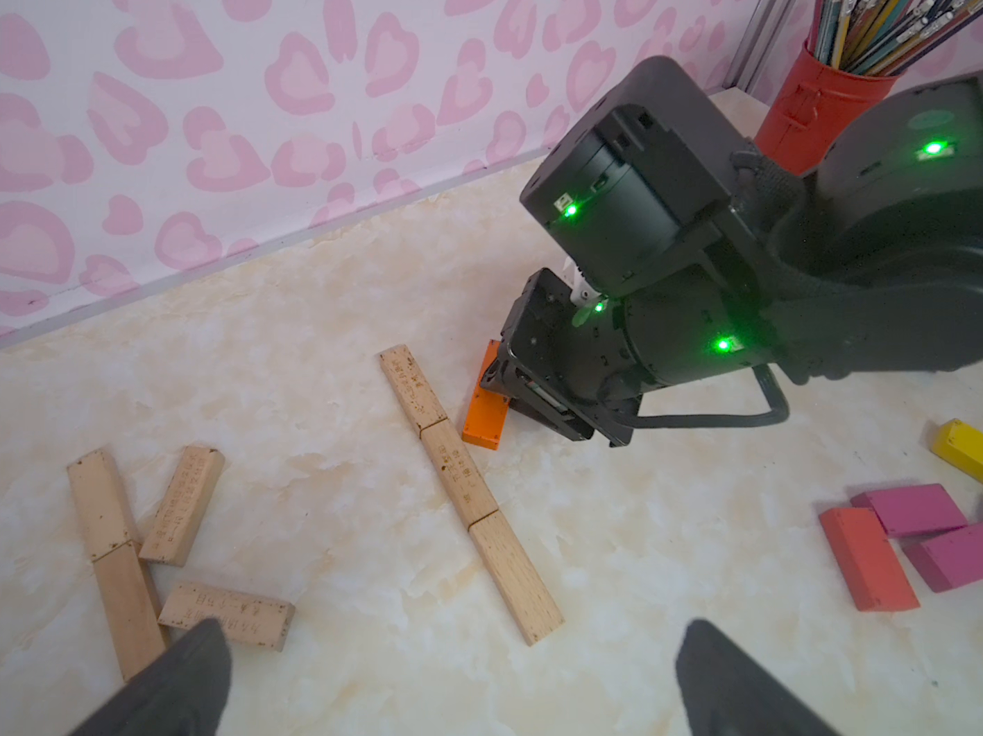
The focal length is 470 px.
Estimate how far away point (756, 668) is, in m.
0.076
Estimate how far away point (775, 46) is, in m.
0.633
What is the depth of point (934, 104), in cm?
13.6
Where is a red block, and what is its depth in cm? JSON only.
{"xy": [866, 558], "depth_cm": 30.5}
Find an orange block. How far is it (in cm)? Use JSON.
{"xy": [488, 411], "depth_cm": 36.1}
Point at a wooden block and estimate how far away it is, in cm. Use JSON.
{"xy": [191, 486], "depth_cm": 32.4}
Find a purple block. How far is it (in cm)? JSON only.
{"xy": [918, 509], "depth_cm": 32.3}
